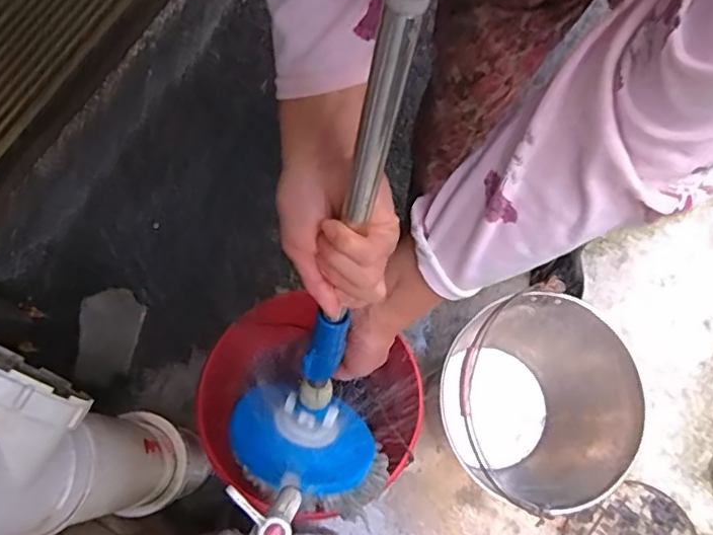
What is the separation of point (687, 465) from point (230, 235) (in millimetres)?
1066

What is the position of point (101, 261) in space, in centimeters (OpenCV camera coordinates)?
(-53.5, -1.1, 115.6)

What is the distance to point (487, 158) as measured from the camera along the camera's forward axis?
38.9cm

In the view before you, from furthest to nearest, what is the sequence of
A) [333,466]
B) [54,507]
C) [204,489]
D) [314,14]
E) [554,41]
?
[204,489], [554,41], [333,466], [54,507], [314,14]

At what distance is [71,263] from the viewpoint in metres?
1.140

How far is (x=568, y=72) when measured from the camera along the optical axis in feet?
1.090

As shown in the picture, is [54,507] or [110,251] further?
[110,251]

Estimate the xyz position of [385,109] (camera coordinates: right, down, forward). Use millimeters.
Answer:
(13, -77, 291)

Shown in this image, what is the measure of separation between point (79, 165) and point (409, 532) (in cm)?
102.9

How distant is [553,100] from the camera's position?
1.118 ft

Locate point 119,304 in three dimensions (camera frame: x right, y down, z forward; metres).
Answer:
(-0.473, 0.074, 1.091)

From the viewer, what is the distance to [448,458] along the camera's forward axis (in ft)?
3.698

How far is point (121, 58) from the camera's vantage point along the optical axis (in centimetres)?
128.5

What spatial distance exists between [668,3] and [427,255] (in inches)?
8.16

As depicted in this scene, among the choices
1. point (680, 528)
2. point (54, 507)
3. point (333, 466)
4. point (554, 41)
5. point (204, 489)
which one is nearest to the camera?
point (54, 507)

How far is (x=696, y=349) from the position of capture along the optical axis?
126.7 cm

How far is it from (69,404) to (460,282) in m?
0.289

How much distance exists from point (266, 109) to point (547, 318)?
0.759 meters

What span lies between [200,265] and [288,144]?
2.897 feet

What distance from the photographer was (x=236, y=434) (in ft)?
1.917

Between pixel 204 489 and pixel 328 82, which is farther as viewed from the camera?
pixel 204 489

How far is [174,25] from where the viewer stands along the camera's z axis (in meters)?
1.344

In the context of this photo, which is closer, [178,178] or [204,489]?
[204,489]
